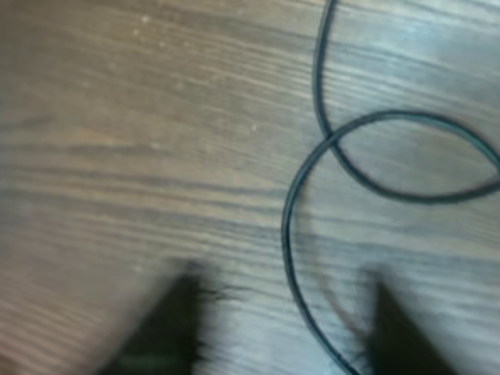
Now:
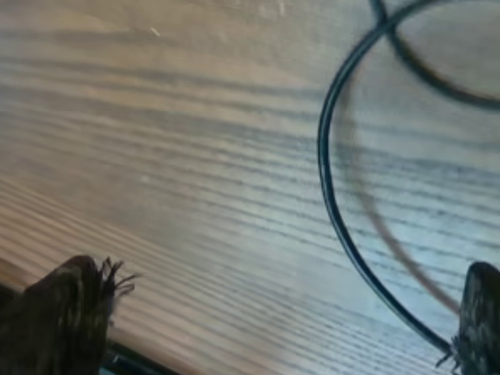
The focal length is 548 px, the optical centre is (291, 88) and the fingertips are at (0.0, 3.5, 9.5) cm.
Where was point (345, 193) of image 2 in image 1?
[304, 274]
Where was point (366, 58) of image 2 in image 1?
[317, 163]
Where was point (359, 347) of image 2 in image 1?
out of view
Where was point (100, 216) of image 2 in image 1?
[96, 306]
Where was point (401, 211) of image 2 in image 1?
[348, 286]
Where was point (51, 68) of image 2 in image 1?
[64, 175]
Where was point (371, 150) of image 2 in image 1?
[322, 237]
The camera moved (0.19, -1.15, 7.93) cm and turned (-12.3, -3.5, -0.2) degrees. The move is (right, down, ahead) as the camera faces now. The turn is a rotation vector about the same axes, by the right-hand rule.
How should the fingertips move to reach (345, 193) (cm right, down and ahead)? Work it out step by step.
Match in image 1: (304, 274)
Lens distortion: small
With the camera's turn undone = (304, 274) rotated by (12.3, 3.5, 0.2) degrees = (336, 150)
Disparity in y = 150 - 193 = -43 px
Pixels from centre = 150 - 88 = 62 px
Depth = (focal length * move down - pixels from centre * move ahead) / disparity = (548 * (-1.15) - 62 * 7.93) / (-43) = (-630.2 - 491.66) / (-43) = -1121.86 / (-43) = 26.1 cm
Right of the camera = (x - centre x) * depth / focal length = (345 - 291) * 26.1 / 548 = 2.6 cm
Down from the camera = (y - centre y) * depth / focal length = (193 - 88) * 26.1 / 548 = 5.0 cm
From the fingertips = (right, down, depth) - fingertips = (2.6, 5.0, 26.1) - (0.0, 3.5, 9.5) = (2.6, 1.5, 16.6) cm
Between the fingers? no
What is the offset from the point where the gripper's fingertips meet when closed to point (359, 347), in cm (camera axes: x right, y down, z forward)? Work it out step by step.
Match in image 1: out of view, so can't triangulate
Estimated depth: about 28.1 cm
Right of the camera = (x - centre x) * depth / focal length = (359 - 291) * 28.1 / 548 = 3.5 cm
Down from the camera = (y - centre y) * depth / focal length = (347 - 88) * 28.1 / 548 = 13.3 cm
From the fingertips = (right, down, depth) - fingertips = (3.5, 13.3, 28.1) - (0.0, 3.5, 9.5) = (3.5, 9.8, 18.6) cm
Between the fingers? no
